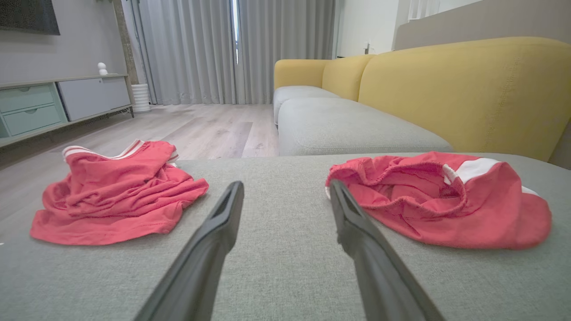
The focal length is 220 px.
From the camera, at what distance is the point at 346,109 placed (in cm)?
109.4

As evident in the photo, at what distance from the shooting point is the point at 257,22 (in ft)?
10.622

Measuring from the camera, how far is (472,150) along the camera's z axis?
0.703m

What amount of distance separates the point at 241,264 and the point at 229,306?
0.132 ft

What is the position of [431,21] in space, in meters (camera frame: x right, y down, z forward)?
(0.906, -0.928, 1.300)

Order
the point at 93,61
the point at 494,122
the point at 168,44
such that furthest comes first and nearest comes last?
the point at 168,44 → the point at 93,61 → the point at 494,122

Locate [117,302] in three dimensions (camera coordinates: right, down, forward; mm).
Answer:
(-144, 113, 180)

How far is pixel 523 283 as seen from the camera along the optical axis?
193 millimetres

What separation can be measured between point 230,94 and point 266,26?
1.185 m

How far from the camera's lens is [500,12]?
34.29 inches

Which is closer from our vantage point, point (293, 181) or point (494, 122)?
point (293, 181)

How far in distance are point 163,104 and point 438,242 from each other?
419.7 cm

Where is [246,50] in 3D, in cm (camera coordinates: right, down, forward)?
(-61.1, -188.2, 338.4)

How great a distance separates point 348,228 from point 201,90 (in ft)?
13.070

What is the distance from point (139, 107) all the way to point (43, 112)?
1406 mm

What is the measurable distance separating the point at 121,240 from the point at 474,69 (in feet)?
3.329

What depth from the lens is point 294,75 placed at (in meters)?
2.738

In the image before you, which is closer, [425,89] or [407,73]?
[425,89]

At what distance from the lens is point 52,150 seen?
159.2 cm

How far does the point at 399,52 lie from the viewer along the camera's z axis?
1.227 m

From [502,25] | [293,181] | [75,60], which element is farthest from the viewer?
[75,60]

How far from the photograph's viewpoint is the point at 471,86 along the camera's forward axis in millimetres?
701

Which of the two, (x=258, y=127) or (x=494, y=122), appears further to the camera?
(x=258, y=127)
